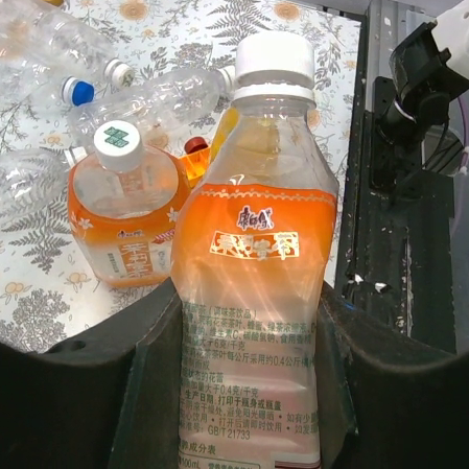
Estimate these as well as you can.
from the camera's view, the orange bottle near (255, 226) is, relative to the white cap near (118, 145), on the right.
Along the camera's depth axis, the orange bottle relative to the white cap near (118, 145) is closer.
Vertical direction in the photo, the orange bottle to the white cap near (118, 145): up.
